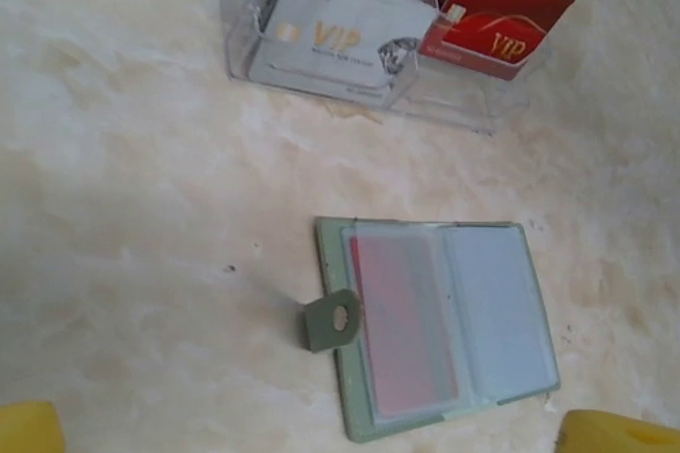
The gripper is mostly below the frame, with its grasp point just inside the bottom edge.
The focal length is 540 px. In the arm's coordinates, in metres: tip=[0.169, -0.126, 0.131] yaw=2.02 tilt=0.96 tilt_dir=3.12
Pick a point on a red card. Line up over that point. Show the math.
Red card: pixel (403, 321)
Spot straight below the gripper: (122, 434)
Offset right in the picture: about 0.128 m
Offset up in the picture: about 0.055 m
Picture right, in the arm's axes = (cos(yaw), sin(yaw)) = (cos(2.02), sin(2.02)) = (-0.434, 0.901)
Picture up, in the arm's axes = (-sin(yaw), cos(yaw)) = (-0.901, -0.434)
Move = offset right * picture right + offset up * picture up = 0.128 * (-0.434, 0.901) + 0.055 * (-0.901, -0.434) = (-0.105, 0.091) m
Goal = tip + move = (0.169, -0.126) + (-0.105, 0.091) = (0.064, -0.035) m
Length of the move = sqrt((-0.105)^2 + 0.091^2) = 0.139 m
Lined up to begin with (within 0.02 m)? 0.139 >= 0.02, so no
